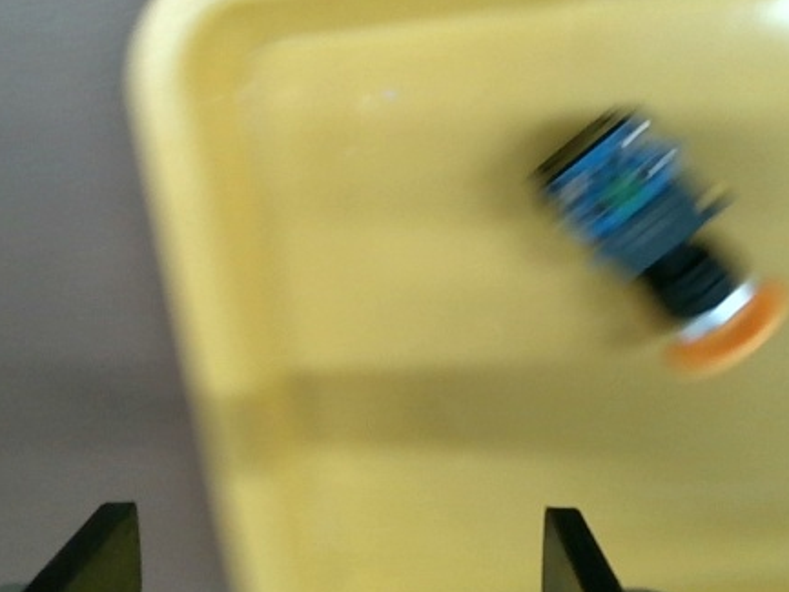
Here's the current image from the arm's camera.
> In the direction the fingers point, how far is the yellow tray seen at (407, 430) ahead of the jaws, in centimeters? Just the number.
9.1
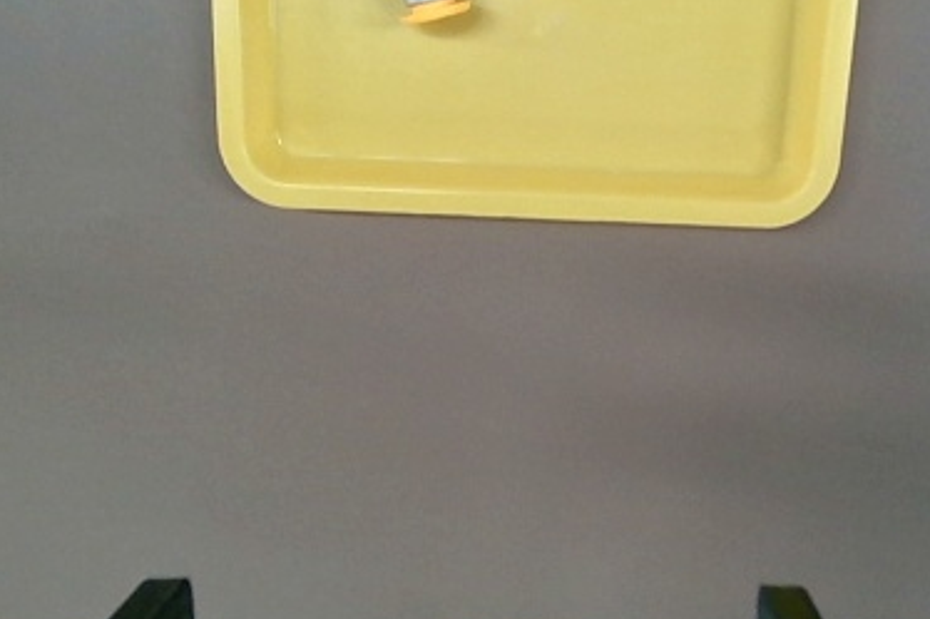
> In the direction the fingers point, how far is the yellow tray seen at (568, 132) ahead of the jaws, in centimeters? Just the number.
38.9
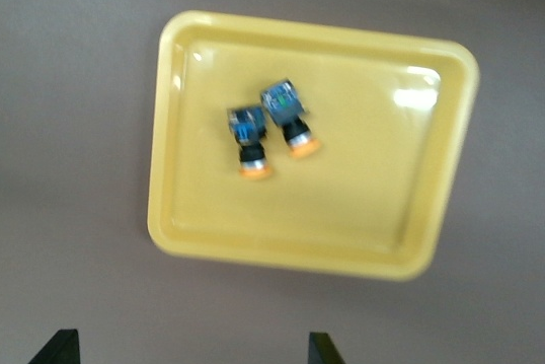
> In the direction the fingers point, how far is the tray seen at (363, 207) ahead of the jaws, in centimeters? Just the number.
30.9
